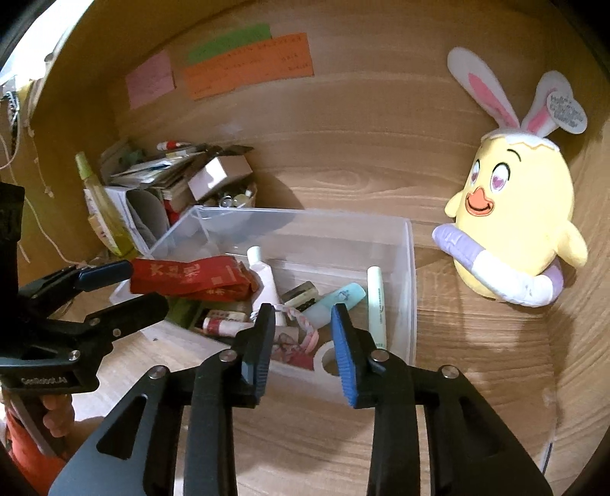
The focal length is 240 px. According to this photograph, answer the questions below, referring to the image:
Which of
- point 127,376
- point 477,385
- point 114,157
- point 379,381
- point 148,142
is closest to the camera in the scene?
point 379,381

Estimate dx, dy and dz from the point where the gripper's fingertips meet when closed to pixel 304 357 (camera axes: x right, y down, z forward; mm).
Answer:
(2, 47, 48)

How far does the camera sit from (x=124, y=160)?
1.195 feet

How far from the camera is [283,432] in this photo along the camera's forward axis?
14.6 centimetres

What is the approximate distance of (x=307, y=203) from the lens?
1.204ft

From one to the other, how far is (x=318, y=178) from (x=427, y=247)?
183 mm

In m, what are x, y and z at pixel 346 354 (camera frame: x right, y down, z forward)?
(0.017, 0.037, 0.081)

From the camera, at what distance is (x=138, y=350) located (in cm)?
21.2

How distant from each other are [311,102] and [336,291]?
237 millimetres

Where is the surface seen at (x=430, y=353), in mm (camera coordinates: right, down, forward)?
(117, 91, 177)

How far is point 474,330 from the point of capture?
7.10 inches

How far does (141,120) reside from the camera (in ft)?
1.119

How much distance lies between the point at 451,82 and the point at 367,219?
0.207 metres

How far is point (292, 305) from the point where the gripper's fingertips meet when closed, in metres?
0.082

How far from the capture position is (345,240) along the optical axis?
0.244 m

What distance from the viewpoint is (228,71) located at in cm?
25.4

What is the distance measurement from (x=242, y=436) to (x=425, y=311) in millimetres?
207

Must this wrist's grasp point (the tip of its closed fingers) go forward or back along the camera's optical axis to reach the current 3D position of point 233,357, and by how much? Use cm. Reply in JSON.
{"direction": "back", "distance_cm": 5.4}

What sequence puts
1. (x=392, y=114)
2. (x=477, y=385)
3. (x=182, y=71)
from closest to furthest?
(x=477, y=385) → (x=392, y=114) → (x=182, y=71)

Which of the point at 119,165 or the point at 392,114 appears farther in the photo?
the point at 119,165

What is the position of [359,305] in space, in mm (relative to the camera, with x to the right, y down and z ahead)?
(59, 53, 230)

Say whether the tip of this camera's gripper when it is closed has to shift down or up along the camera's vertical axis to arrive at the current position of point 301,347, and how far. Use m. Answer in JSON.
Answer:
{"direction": "down", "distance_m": 0.040}

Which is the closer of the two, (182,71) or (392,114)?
(392,114)

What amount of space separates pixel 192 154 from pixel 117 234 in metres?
0.194

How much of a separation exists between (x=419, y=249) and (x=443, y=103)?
0.192 m

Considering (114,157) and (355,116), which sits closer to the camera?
(355,116)

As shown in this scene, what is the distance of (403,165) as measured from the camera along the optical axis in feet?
0.908
